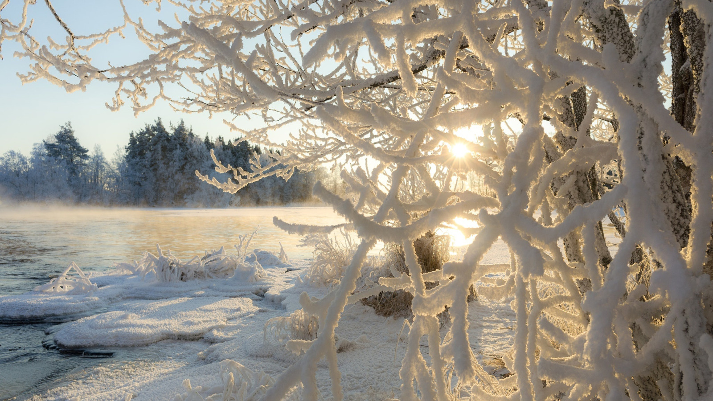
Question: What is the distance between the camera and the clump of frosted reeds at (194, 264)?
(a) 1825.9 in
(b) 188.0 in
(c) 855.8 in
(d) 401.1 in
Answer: (b) 188.0 in

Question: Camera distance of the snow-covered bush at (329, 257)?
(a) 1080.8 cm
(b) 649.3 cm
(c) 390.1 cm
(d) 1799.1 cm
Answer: (c) 390.1 cm

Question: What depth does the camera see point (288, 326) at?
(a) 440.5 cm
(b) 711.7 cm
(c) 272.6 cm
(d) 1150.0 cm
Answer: (c) 272.6 cm

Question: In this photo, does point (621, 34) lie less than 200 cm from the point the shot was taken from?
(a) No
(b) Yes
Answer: (b) Yes

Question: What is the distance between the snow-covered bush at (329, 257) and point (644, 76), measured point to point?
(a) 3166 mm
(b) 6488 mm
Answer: (a) 3166 mm

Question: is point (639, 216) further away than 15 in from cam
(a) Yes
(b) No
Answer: (a) Yes

